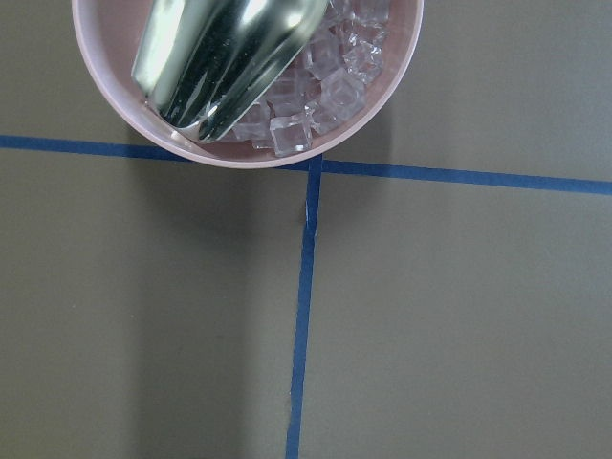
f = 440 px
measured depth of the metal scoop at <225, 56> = 27.5 centimetres.
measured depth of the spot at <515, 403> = 34.7 centimetres.
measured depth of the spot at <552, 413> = 34.7 centimetres.
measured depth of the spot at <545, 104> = 34.8 centimetres.
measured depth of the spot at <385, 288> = 34.7 centimetres.
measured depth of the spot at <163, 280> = 34.8 centimetres.
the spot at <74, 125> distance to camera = 34.8 centimetres.
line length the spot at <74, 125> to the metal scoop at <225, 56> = 15.4 centimetres.
